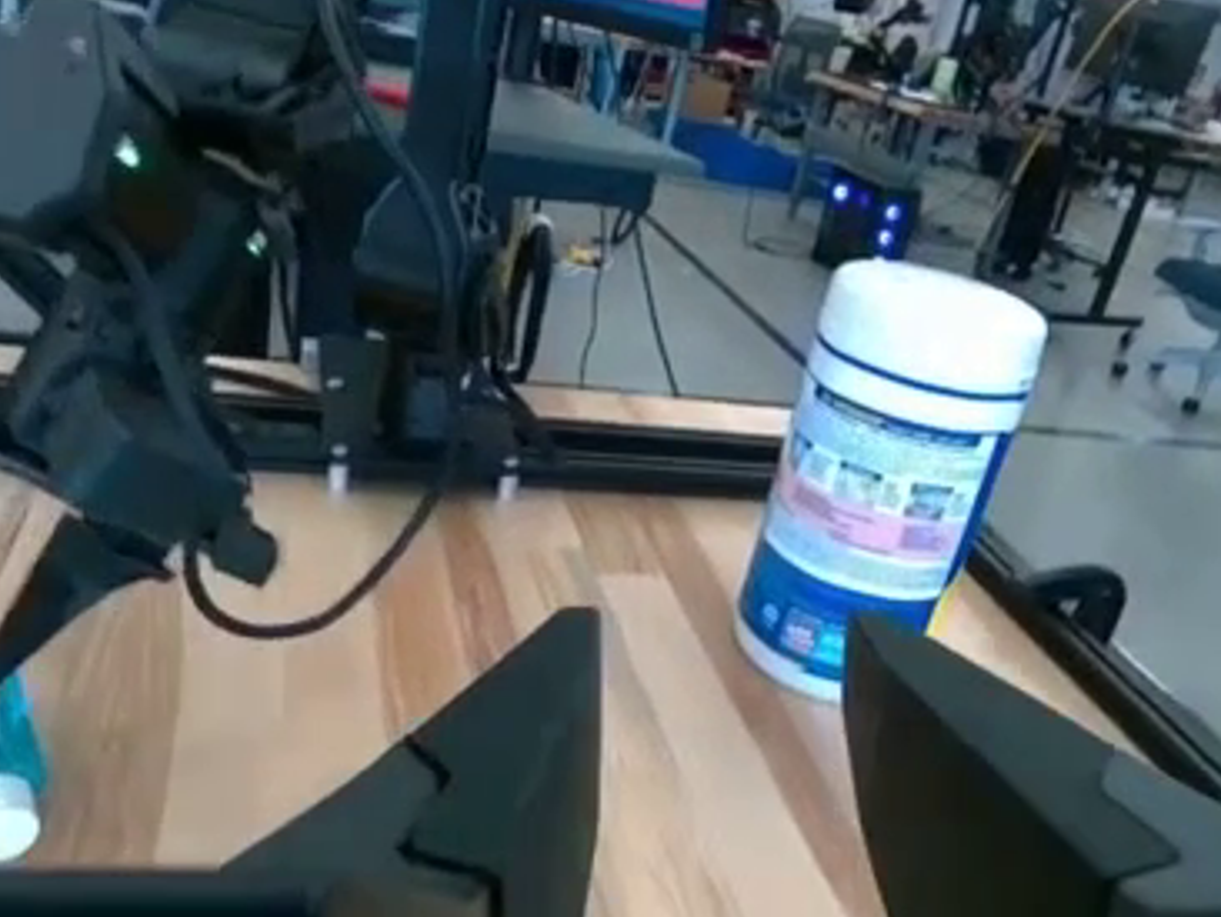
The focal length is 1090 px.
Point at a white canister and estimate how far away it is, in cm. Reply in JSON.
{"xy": [929, 341], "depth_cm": 49.5}
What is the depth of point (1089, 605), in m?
0.694
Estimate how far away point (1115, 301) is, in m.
5.478
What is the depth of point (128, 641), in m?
0.500
